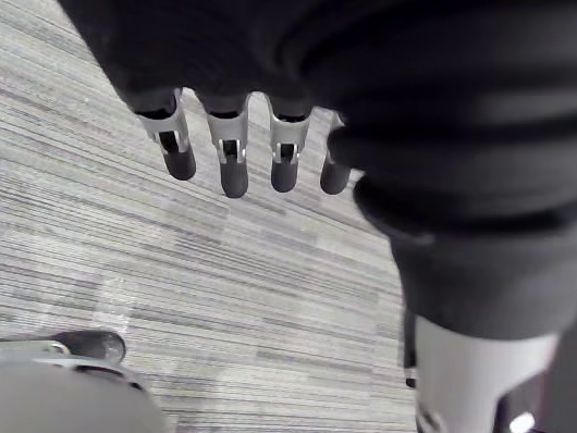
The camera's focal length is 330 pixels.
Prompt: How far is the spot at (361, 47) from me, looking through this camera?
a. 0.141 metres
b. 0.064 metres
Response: b.

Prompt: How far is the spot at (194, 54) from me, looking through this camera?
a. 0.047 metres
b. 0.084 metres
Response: b.

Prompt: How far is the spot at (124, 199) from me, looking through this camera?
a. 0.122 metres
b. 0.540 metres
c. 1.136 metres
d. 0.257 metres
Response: b.

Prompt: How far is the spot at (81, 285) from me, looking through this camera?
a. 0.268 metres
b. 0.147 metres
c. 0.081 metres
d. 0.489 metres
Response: d.

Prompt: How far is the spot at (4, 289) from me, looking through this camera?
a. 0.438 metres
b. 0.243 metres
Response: a.

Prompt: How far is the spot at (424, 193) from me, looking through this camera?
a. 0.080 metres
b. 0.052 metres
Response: a.

